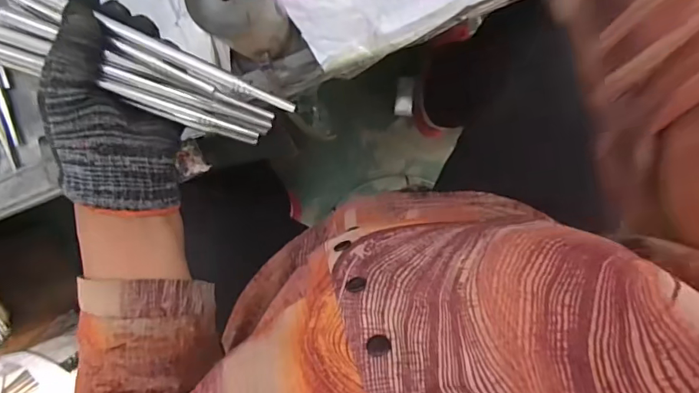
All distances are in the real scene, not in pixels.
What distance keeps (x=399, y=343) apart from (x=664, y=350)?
11.1 centimetres

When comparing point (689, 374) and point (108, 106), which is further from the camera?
point (108, 106)

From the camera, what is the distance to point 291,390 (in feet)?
0.736

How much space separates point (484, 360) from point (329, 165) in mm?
826

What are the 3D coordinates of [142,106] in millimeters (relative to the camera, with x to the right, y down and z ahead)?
(-137, -59, 304)

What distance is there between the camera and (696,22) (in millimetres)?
232

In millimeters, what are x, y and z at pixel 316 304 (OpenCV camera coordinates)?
(-19, 63, 271)

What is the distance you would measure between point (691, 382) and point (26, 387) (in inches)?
41.06

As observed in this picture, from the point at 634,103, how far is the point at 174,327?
32.5 cm

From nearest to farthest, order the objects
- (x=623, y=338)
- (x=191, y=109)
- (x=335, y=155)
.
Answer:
(x=623, y=338) → (x=191, y=109) → (x=335, y=155)

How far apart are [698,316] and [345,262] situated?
0.178 meters

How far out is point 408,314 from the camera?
0.251 metres

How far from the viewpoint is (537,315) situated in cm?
22.0

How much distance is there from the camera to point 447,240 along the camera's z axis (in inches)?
11.79

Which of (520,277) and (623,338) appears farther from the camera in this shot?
(520,277)

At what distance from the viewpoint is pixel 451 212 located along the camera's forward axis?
0.417 m

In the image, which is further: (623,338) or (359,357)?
(359,357)

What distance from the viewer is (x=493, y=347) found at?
220mm

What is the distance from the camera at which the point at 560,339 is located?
0.677 ft

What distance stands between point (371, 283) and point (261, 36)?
22.6cm

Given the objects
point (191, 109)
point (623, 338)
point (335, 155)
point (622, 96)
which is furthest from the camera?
point (335, 155)

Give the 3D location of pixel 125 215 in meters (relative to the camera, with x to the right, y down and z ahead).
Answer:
(-0.149, 0.013, 0.307)

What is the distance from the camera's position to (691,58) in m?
0.240
